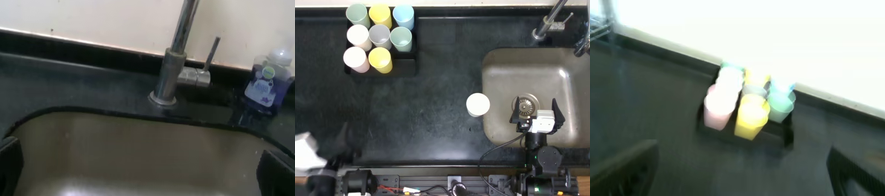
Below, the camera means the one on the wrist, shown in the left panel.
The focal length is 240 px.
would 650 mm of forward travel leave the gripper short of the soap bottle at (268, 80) nope
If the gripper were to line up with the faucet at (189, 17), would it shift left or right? right
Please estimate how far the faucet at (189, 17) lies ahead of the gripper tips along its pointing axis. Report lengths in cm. 28.8
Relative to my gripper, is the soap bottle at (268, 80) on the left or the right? right
